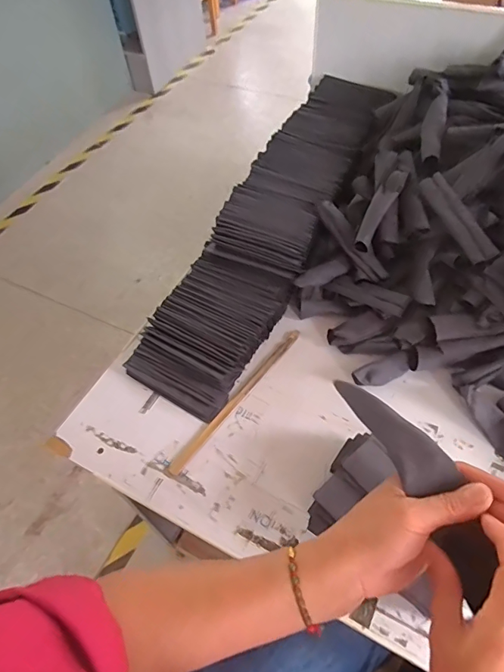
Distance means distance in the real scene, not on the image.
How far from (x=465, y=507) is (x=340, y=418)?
0.288 metres

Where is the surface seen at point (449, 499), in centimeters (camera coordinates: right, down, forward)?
(14.3, 11.8, 32.8)

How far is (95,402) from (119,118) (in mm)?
2420

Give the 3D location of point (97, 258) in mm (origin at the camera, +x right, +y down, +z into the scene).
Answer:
(-691, -346, 2018)

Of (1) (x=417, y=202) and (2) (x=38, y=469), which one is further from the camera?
(2) (x=38, y=469)

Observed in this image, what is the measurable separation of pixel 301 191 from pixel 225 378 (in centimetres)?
36.3

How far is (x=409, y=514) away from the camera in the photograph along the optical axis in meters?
0.322

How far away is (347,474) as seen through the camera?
49.4 cm

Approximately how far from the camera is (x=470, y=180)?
0.634 metres

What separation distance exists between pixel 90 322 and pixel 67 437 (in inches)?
48.00

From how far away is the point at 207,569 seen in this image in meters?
0.355

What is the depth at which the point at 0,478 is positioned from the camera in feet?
4.766

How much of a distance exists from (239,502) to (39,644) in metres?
0.286

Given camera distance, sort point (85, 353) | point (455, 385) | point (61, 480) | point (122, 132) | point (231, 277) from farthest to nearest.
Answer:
point (122, 132)
point (85, 353)
point (61, 480)
point (231, 277)
point (455, 385)

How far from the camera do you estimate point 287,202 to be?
734mm

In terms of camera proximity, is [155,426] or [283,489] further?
[155,426]

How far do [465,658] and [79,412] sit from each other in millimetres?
514

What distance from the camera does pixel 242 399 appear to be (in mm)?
626

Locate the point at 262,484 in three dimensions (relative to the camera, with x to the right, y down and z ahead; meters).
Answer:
(0.013, 0.183, 0.557)

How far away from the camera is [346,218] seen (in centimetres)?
70.7

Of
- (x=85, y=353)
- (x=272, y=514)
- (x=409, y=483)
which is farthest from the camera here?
(x=85, y=353)

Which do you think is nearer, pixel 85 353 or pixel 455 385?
pixel 455 385

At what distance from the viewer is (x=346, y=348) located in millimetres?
654
